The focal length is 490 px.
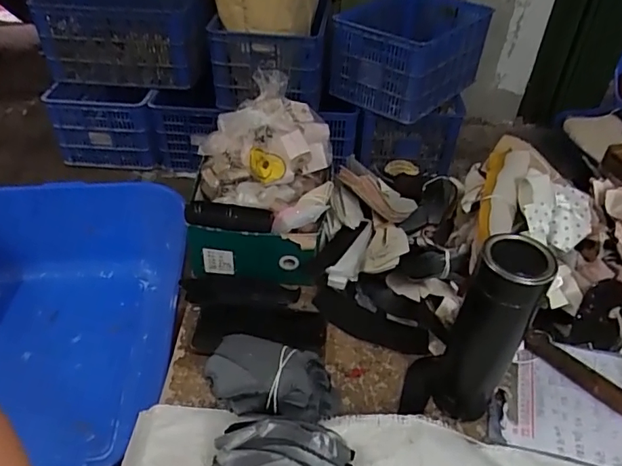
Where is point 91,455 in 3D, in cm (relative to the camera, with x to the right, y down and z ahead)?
(-34.0, 34.5, 76.6)

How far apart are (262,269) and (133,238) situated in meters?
0.436

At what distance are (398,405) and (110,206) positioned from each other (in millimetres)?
705

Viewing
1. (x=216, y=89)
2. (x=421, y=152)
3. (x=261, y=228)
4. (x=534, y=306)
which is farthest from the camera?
(x=421, y=152)

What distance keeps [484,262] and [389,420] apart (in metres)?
0.209

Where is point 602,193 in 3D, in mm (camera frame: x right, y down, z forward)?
(404, -55, 683)

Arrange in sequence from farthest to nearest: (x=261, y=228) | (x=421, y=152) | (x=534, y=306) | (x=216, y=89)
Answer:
1. (x=421, y=152)
2. (x=216, y=89)
3. (x=261, y=228)
4. (x=534, y=306)

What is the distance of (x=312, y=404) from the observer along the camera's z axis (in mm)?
528

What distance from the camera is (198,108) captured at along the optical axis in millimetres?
1884

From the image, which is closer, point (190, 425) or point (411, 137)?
point (190, 425)

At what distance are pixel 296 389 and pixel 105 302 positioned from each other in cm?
62.7

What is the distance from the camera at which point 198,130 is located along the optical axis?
6.396 feet

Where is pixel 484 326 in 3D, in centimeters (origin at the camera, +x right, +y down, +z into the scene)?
(16.9, 9.1, 47.9)

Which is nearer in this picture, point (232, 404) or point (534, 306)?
point (534, 306)

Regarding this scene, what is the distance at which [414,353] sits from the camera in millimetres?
623

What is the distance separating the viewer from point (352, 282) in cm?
66.1

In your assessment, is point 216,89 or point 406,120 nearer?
point 216,89

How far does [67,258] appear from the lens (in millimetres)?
1031

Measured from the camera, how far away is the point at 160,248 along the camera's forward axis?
98.1 centimetres

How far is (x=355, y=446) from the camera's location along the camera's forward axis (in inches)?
20.14

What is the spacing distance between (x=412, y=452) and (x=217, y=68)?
163.9cm

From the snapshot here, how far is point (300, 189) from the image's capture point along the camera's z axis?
746mm

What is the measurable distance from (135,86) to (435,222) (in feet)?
5.048
